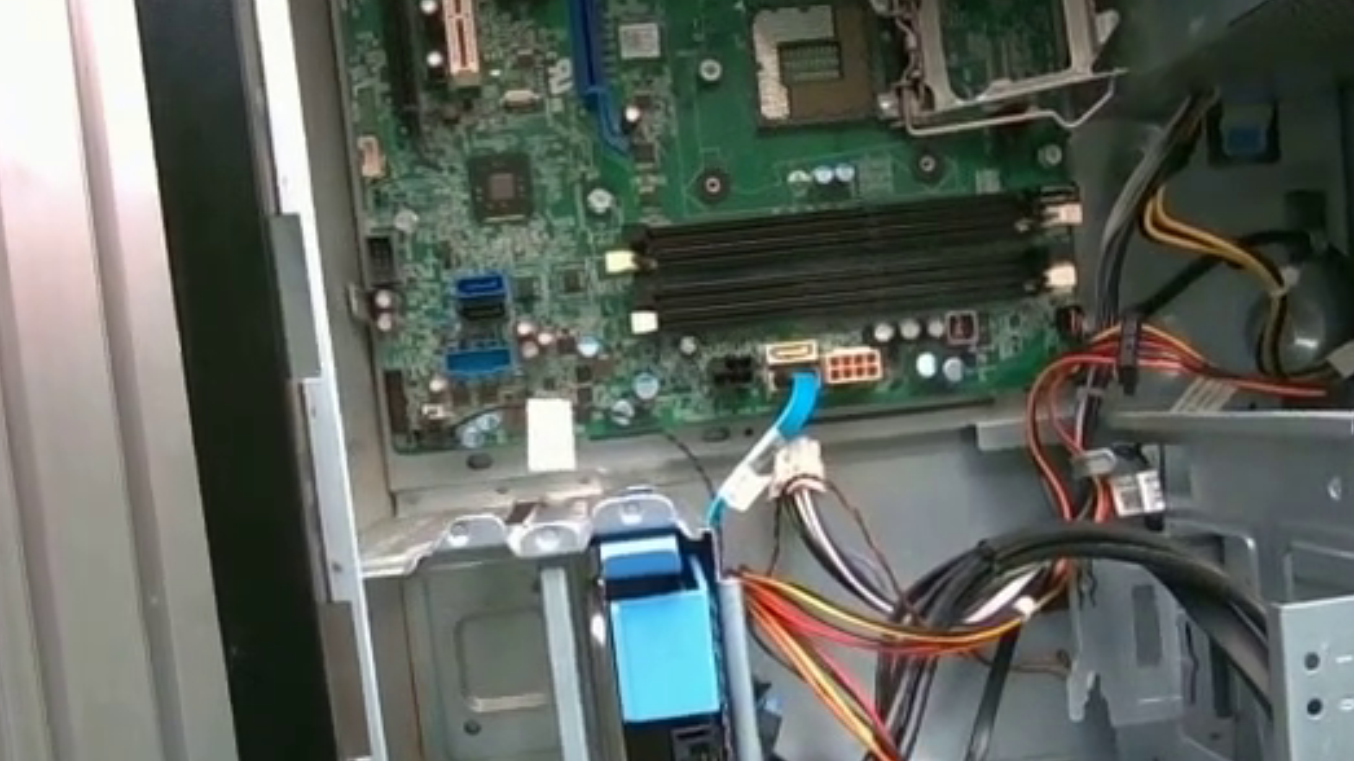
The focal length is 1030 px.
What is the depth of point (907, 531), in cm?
37.3
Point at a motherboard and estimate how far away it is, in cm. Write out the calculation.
Location: (708, 104)
Edges: (354, 145), (1097, 84)
Size in the image = sqrt((1097 - 354)^2 + (145 - 84)^2) = 745 px
Actual size ≈ 24.6 cm
Distance = focal length * actual size / size in the image = 1030 * 24.6 / 745 = 34.0 cm
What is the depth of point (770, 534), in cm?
36.7
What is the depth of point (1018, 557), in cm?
31.6
